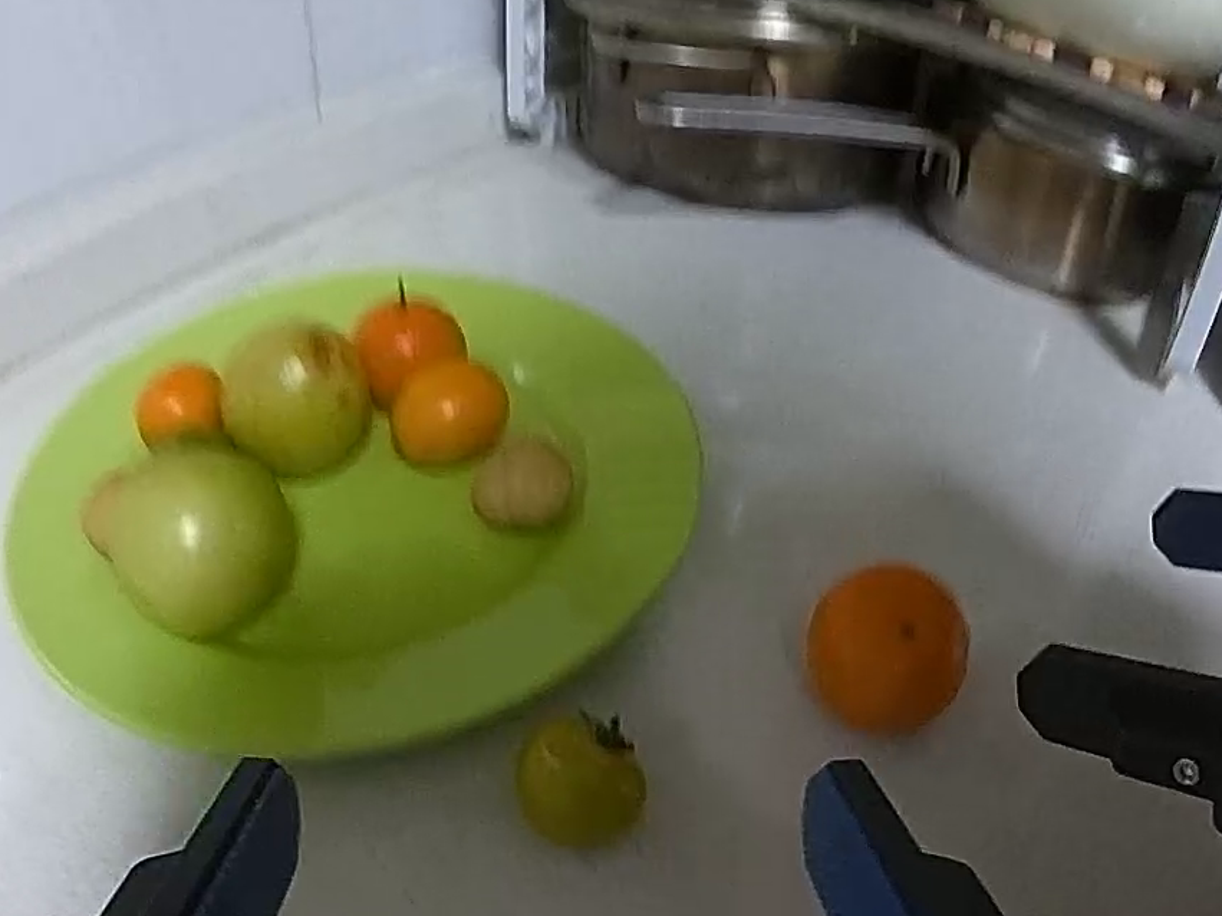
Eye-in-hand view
[request] Is the measured width of the green tomato at (x=579, y=776) below 1.2 centimeters? True or false?
[reply] false
[request] With the green tomato at (x=579, y=776) as the fixed target, is the green plate at (x=420, y=620) moved down or up in the image?
[reply] down
